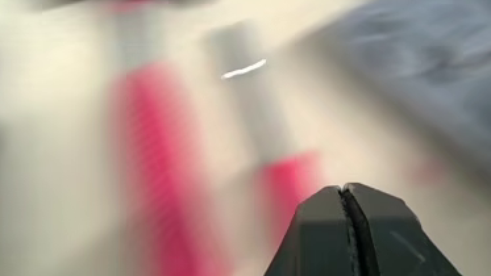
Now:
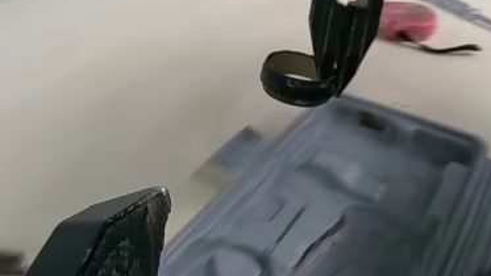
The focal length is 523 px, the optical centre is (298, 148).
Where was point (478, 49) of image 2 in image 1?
out of view
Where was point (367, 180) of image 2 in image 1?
out of view
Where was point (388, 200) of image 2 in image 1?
out of view
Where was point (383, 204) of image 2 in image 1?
out of view
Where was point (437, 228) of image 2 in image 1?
out of view
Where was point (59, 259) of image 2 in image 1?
on the gripper
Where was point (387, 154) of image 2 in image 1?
out of view
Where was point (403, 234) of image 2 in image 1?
out of view
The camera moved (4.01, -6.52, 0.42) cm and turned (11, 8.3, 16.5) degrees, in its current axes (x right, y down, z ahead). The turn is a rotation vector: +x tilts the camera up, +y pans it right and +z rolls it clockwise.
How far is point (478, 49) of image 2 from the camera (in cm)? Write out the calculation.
Match in image 1: out of view, so can't triangulate
Estimated depth ~ 47.8 cm
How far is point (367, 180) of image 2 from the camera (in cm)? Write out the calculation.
Match in image 1: out of view, so can't triangulate
Estimated depth ~ 31.2 cm
